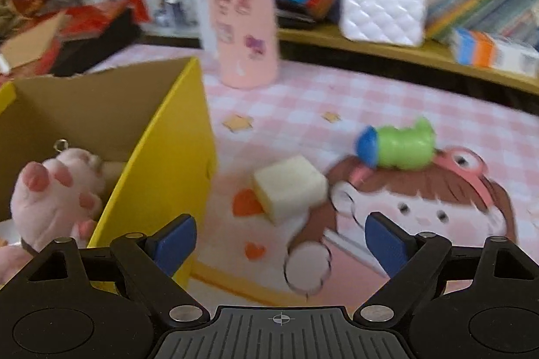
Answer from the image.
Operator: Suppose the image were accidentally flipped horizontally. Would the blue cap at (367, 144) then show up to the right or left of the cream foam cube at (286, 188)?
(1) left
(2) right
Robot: 1
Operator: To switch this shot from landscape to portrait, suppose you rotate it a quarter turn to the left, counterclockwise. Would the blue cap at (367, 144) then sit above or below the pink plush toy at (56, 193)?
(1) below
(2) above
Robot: 2
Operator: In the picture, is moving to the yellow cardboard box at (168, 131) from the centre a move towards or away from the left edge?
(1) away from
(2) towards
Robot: 2
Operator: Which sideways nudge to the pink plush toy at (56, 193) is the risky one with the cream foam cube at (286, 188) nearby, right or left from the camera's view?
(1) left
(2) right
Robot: 2
